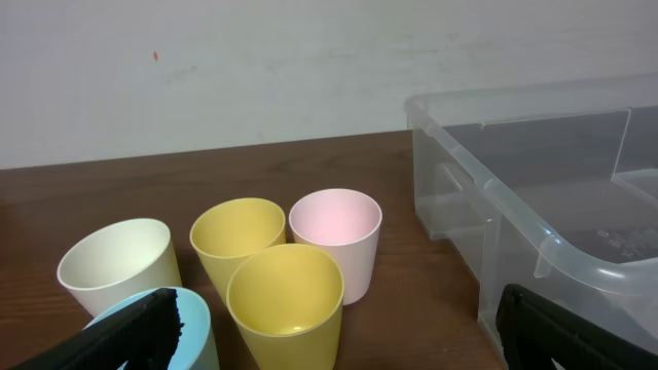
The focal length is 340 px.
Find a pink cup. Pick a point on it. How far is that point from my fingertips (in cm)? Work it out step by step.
Where the fingertips would meet: pixel (328, 303), depth ≈ 9.5 cm
Pink cup: pixel (336, 214), depth ≈ 31.4 cm
Forward = object depth - fingertip depth = 31.4 - 9.5 = 21.9 cm
Right of the fingertips ≈ 0.6 cm
Down from the fingertips ≈ -0.7 cm
Straight-line distance = √(forward² + right² + down²) = √(21.9² + 0.6² + (-0.7)²) = 21.9 cm
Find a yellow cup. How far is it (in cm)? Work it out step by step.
Pixel: (239, 227)
Edges: (204, 267), (268, 202)
Size in the image = √((268 - 204)² + (267 - 202)²) = 91 px
Physical size ≈ 7.7 cm
Distance from the camera = focal length · physical size / size in the image = 340 · 7.7 / 91 = 28.8 cm
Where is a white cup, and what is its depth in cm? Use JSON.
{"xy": [119, 263], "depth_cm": 28.4}
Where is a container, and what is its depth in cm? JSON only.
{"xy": [536, 154], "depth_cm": 40.7}
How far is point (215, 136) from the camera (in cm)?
58.8
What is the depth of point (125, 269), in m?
0.29
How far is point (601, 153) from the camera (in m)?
0.42
